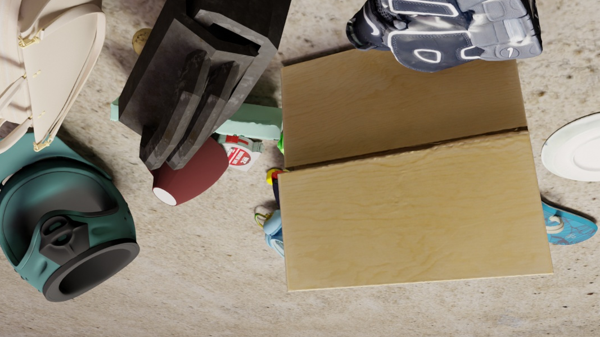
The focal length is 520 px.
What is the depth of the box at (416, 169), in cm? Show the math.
Edge pixels: (278, 180), (537, 180)
Actual size ≈ 25.9 cm
Size in the image = 537 − 278 = 259 px
Distance = focal length × actual size ÷ size in the image = 520 × 25.9 ÷ 259 = 52.0 cm
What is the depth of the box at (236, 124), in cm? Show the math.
Edge pixels: (111, 103), (282, 124)
Actual size ≈ 20.7 cm
Size in the image = √((282 − 111)² + (124 − 103)²) = 172 px
Distance = focal length × actual size ÷ size in the image = 520 × 20.7 ÷ 172 = 62.6 cm
